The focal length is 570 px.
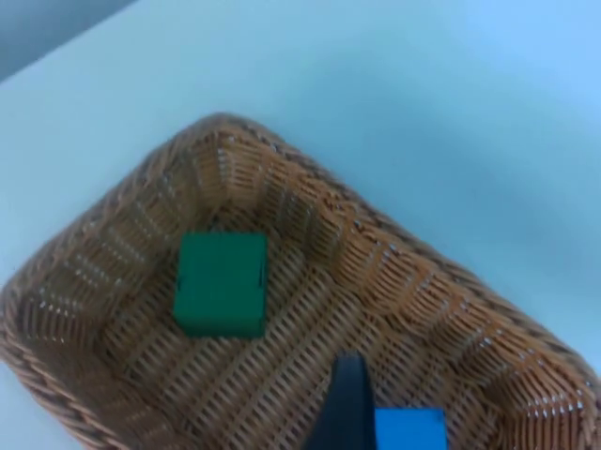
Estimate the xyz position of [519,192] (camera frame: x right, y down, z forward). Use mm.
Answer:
(158, -32, 426)

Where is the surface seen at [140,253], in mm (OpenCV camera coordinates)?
(-102, 11, 359)

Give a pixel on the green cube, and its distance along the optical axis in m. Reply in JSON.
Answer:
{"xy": [221, 284], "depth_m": 0.316}

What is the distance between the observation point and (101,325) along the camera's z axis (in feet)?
1.16

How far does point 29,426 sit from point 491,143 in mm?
369

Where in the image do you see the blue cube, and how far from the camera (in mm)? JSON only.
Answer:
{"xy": [410, 432], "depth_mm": 288}

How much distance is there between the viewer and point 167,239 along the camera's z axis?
372 millimetres

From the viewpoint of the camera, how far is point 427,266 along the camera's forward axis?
1.068ft

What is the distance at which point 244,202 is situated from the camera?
38.7cm

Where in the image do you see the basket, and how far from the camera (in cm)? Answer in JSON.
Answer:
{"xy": [423, 272], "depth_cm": 32.8}

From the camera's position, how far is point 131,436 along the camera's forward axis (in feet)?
0.96

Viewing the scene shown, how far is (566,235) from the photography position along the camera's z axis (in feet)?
1.35

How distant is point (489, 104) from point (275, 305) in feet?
0.79

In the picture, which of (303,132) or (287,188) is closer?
(287,188)

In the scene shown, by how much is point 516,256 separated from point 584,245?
0.167ft

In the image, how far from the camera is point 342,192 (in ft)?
1.12

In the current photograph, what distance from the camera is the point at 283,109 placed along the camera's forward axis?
0.45m

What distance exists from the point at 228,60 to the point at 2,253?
0.22 metres

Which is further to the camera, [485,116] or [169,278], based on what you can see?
[485,116]
